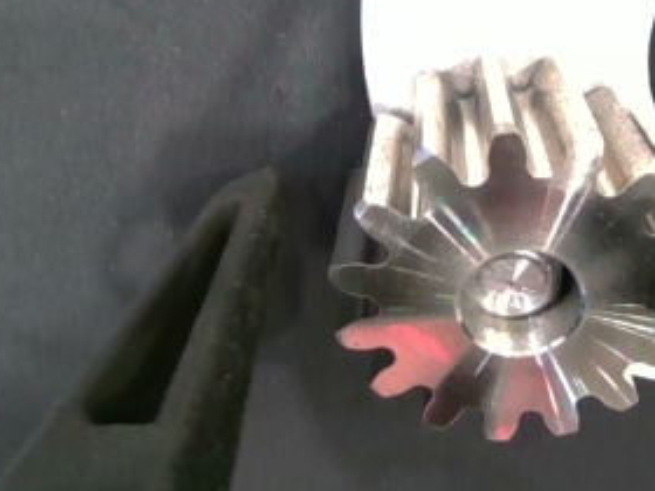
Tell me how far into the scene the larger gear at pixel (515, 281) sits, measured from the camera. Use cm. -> 10.4 centimetres or so.
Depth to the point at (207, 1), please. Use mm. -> 122 millimetres or so.
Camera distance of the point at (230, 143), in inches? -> 5.3 inches.
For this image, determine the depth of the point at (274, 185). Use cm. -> 12.4 centimetres, roughly.
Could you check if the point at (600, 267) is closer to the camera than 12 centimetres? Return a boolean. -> True
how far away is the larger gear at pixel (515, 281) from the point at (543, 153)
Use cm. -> Around 1.9 centimetres.
